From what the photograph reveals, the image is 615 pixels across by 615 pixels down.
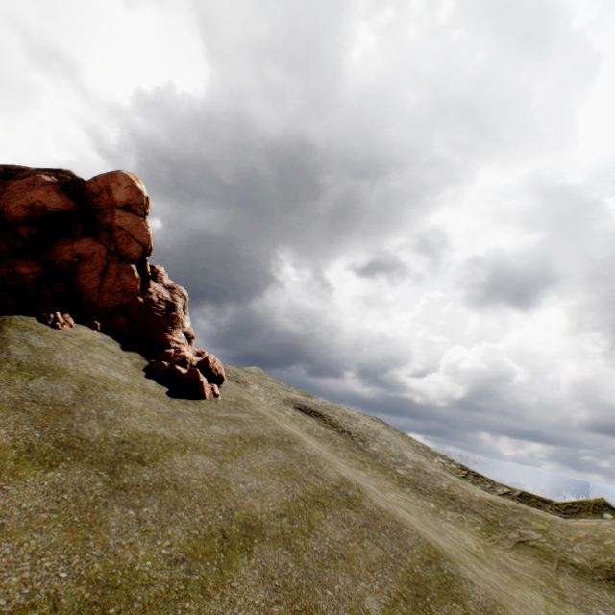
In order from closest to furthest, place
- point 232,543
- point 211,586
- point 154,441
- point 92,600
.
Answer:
point 92,600 → point 211,586 → point 232,543 → point 154,441

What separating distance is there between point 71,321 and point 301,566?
12.3 m

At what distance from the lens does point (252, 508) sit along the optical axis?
7.70 m

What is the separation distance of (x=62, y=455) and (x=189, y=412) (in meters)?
4.73

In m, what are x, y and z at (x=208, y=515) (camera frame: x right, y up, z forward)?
(-2.22, -4.64, 6.85)

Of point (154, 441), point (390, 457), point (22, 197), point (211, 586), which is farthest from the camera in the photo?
point (390, 457)

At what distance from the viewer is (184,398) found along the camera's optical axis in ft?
39.7

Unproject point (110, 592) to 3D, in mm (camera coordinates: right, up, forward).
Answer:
(-2976, -4314, 4656)

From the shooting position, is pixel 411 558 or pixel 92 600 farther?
pixel 411 558

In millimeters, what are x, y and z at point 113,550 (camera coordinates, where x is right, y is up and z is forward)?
(-3311, -4149, 5258)

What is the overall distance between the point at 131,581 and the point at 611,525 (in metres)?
31.6

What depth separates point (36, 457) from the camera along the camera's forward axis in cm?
619

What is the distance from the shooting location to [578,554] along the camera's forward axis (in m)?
18.8

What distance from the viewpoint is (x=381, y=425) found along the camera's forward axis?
51.6 metres

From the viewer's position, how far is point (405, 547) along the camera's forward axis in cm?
862

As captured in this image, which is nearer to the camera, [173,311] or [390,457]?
[173,311]

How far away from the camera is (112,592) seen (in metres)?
4.67

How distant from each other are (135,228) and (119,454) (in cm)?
1174

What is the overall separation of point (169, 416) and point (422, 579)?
8416 millimetres

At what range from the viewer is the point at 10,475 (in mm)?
5609

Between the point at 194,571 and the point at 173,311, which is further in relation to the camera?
the point at 173,311

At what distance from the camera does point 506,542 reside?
19.4 m

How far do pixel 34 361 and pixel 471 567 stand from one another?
1519 cm
